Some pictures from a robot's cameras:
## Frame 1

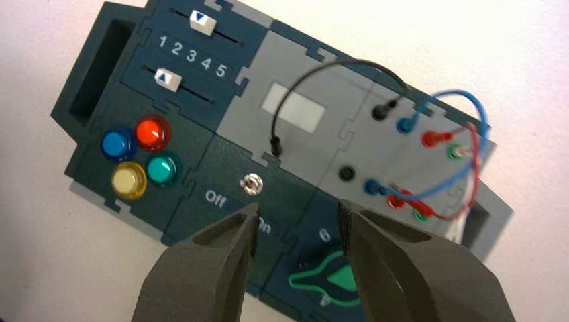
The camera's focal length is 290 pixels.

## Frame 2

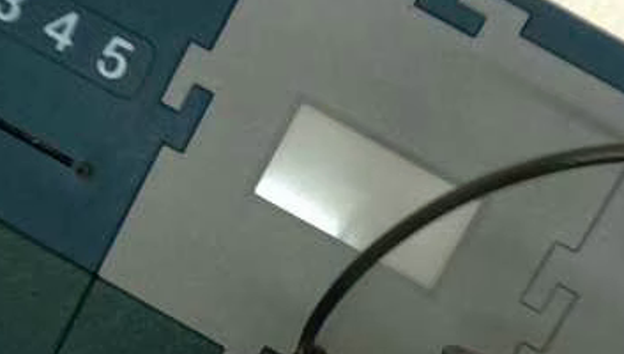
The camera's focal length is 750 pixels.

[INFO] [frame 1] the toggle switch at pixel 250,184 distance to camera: 24.4 centimetres.
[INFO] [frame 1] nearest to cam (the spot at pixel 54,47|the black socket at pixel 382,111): The black socket at pixel 382,111.
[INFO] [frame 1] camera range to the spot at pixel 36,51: 34.8 centimetres.
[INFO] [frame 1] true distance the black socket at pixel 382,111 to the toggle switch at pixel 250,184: 12.5 centimetres.
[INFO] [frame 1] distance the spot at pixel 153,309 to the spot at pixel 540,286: 39.7 centimetres.
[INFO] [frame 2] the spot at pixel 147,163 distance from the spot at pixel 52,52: 3.6 centimetres.
